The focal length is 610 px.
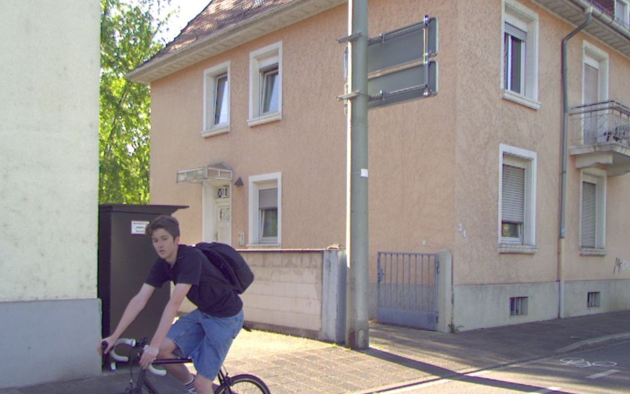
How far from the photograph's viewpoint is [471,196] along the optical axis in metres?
12.9

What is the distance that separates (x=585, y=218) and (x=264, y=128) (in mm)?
8644

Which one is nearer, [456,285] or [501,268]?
[456,285]

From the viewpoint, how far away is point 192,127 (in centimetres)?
1906

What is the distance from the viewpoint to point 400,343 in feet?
33.2

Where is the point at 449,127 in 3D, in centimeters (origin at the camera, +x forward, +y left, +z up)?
(1276, -264, 129)

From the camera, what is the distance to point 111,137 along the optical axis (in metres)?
27.9

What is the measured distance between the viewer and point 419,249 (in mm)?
13036

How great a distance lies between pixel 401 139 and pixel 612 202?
794cm

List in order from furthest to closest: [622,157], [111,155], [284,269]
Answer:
[111,155] → [622,157] → [284,269]

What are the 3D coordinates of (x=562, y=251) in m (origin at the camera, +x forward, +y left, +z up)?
(15.79, -6.05, -1.32)

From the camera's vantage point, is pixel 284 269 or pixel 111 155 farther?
pixel 111 155

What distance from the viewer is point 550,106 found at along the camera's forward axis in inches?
612

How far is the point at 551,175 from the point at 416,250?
4812mm

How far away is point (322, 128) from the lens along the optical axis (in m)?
15.2

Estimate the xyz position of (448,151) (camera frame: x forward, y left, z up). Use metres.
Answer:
(12.72, -2.63, 0.85)

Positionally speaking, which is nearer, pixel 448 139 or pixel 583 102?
pixel 448 139

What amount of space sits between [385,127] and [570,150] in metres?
5.39

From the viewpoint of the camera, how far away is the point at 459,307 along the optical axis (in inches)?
485

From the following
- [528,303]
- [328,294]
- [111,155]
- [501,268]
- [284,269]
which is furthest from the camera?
[111,155]

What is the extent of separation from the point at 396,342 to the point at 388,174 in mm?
4477

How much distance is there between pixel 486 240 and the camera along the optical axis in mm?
13240

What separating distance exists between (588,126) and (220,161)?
382 inches
